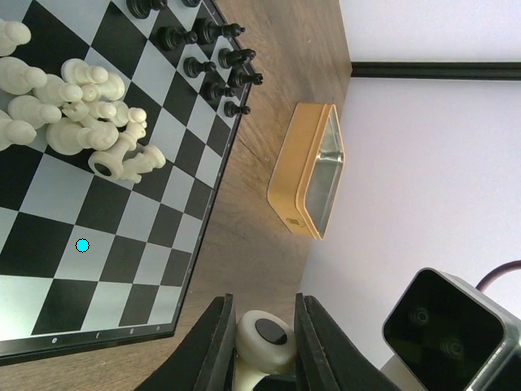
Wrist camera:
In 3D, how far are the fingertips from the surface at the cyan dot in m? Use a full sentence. From the fingertips, the distance to the surface at the cyan dot comes to 0.147 m.
